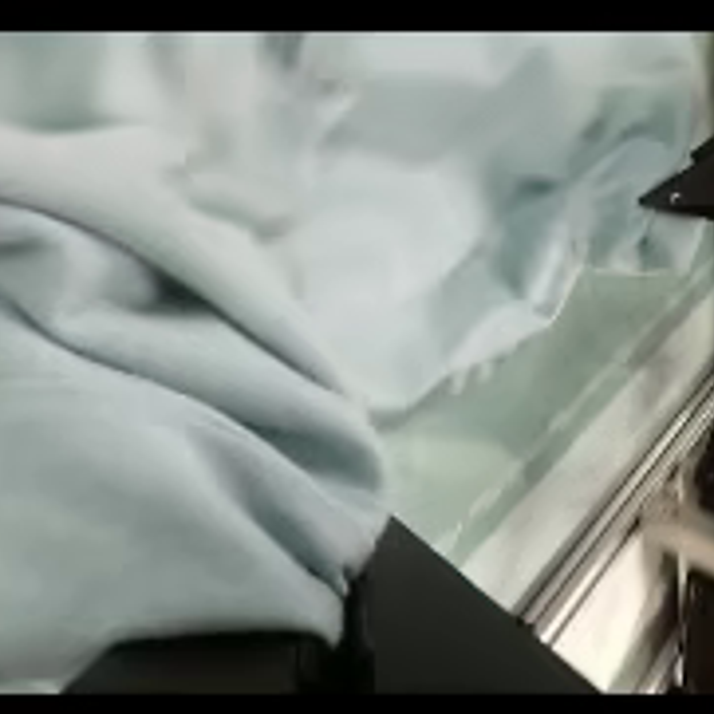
Of point <147, 76> and point <435, 491>, the one in front from the camera's view is point <147, 76>.
In this photo, of point <451, 412> and point <510, 585>, the more distant one is point <510, 585>.
The estimated distance from point <431, 392> to point <451, 412> is 1.9 centimeters.
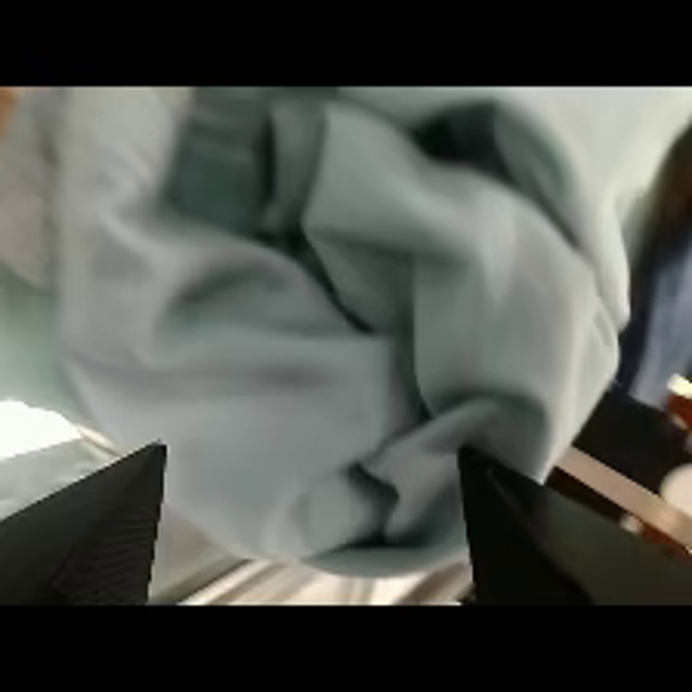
Of point <610, 492> and point <63, 471>, the one in front from the camera's view is point <63, 471>.
In this photo, of point <671, 325> and point <610, 452>, the more distant one is point <671, 325>.
The estimated distance from point <63, 471> to point <610, 452> is 43.6 centimeters.
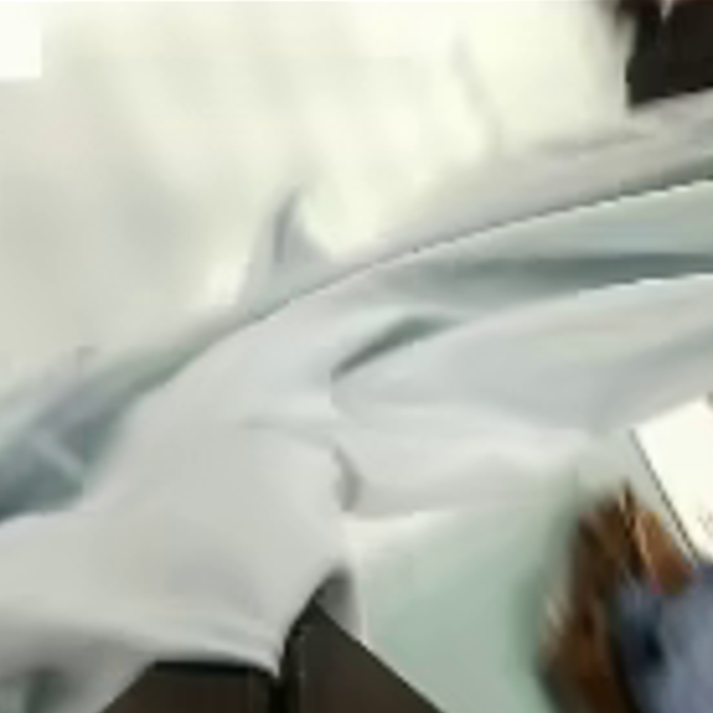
Of point <338, 229> and point <643, 452>, the one in front from the camera's view is point <338, 229>.
In this photo, of point <514, 576> and point <126, 126>, the more distant one is point <514, 576>.
The estimated distance from point <534, 69> to point <514, 576> is 42.5 centimeters.
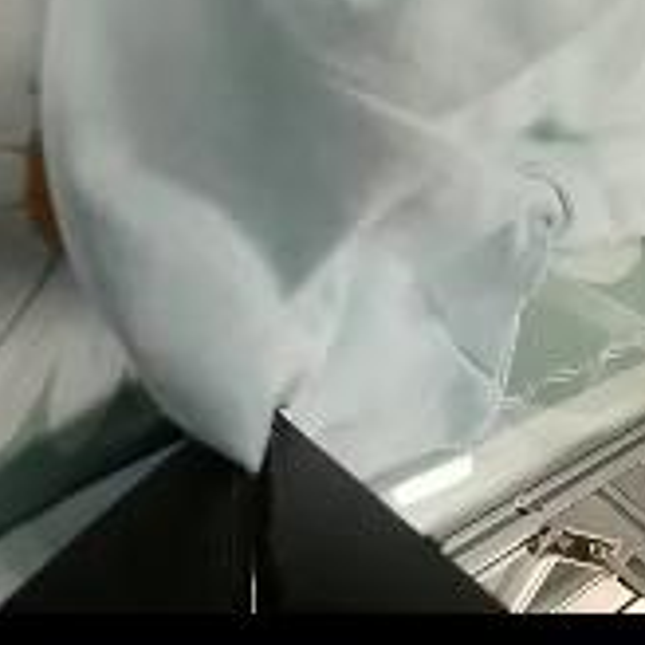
Of point <57, 489> and point <540, 473>, the one in front from the camera's view is point <57, 489>.
In this photo, of point <45, 25> and point <477, 493>, the more distant one is point <477, 493>.
The estimated distance from point <532, 462> to point <45, 25> is 30.3 centimeters.
